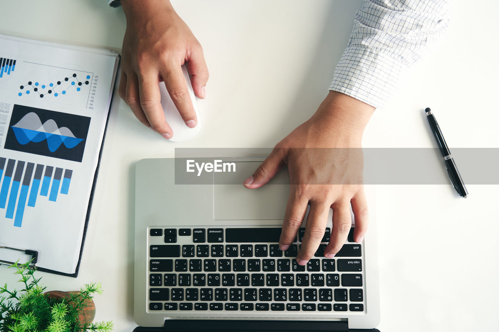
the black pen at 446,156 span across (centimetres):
1.0
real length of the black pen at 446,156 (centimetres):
12.8
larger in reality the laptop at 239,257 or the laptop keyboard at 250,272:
laptop
